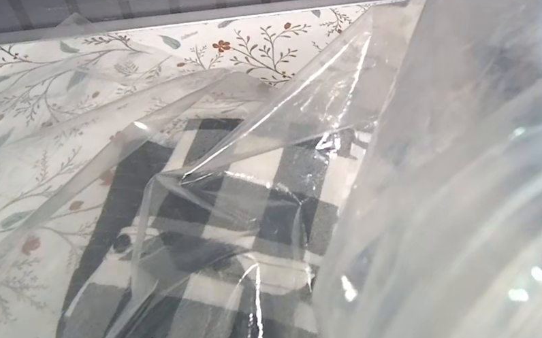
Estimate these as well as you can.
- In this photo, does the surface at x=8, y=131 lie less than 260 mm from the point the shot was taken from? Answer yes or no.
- no
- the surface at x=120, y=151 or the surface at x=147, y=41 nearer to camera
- the surface at x=120, y=151
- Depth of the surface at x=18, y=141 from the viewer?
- 449 mm
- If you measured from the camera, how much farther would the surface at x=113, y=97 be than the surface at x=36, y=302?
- 99 mm
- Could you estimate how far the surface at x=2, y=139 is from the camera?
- 451 mm
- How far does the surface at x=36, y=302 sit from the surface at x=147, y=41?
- 264 mm
